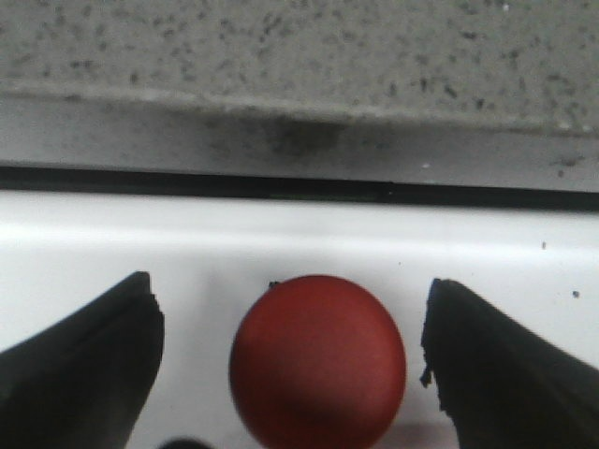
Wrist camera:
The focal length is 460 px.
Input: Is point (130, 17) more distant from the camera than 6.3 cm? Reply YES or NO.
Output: YES
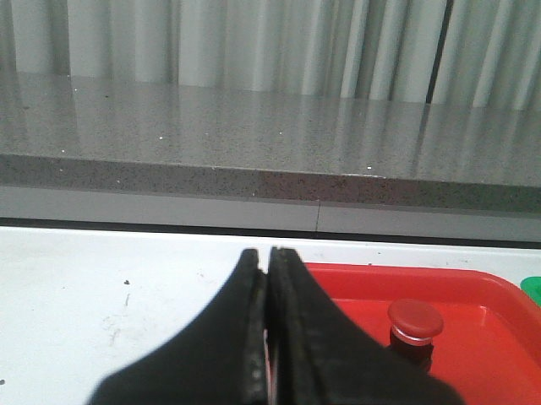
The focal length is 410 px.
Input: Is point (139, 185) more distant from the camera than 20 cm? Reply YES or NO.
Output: YES
